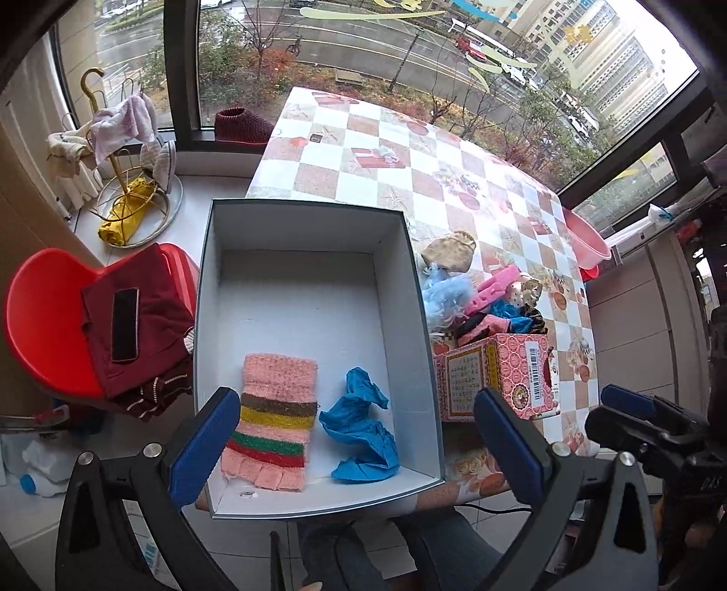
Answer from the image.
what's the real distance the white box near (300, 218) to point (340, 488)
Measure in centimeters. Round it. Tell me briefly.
About 28 cm apart.

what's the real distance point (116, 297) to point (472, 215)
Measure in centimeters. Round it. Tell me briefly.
About 76 cm apart.

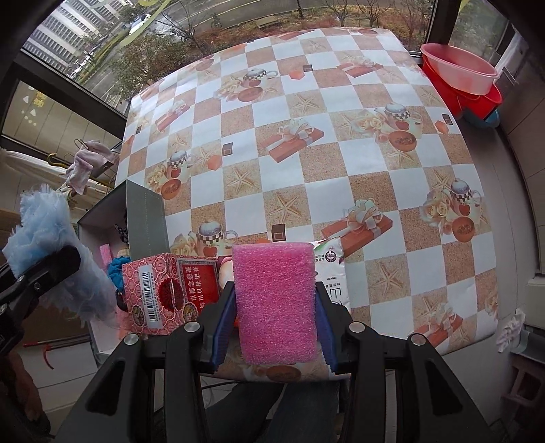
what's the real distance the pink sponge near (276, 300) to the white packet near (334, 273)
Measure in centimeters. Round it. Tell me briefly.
About 13 cm apart.

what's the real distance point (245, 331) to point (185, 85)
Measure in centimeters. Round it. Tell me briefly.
About 56 cm apart.

